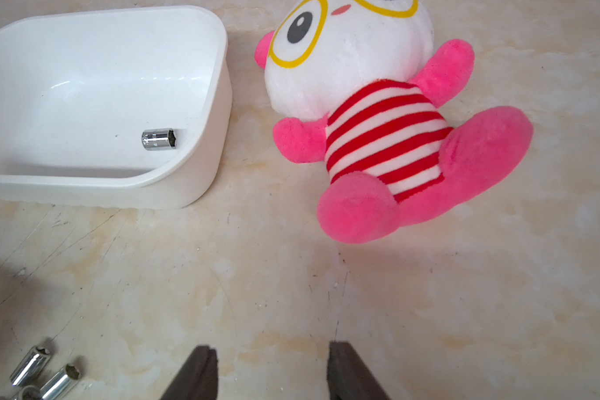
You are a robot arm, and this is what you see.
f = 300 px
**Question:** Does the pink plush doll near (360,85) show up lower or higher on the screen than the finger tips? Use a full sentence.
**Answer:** In the camera image, the pink plush doll near (360,85) appears higher than the finger tips.

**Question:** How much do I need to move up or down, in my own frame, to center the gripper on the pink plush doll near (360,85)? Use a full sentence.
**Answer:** In the end effector's frame, the pink plush doll's up/down displacement from the approach line is 0.065 m up.

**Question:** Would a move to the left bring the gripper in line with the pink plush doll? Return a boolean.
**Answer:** False

